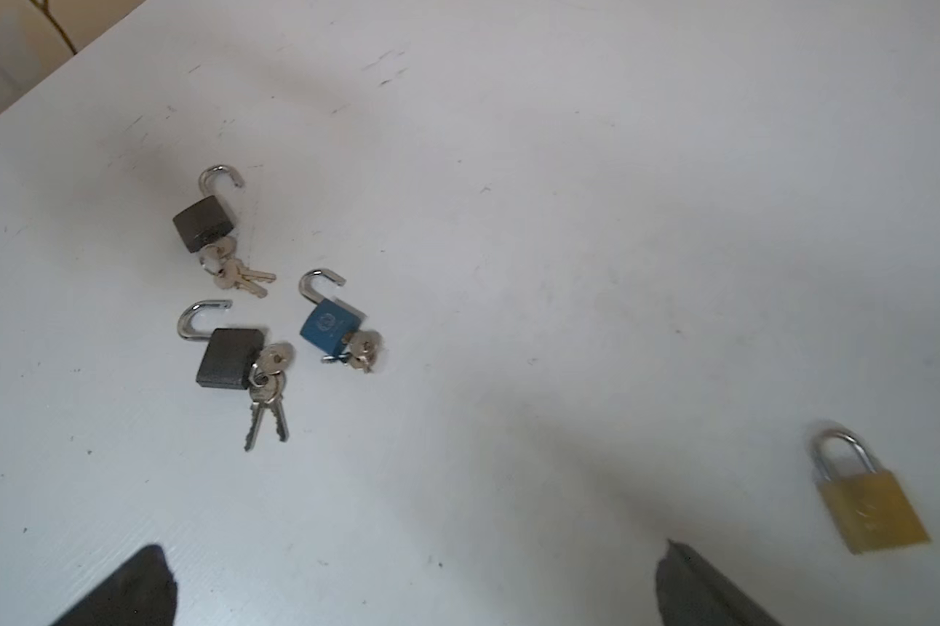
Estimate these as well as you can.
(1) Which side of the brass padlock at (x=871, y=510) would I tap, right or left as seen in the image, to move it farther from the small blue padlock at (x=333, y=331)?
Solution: Left.
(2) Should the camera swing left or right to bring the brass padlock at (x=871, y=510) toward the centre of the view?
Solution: Right.
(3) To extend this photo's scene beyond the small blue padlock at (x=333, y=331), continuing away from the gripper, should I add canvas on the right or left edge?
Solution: Left.
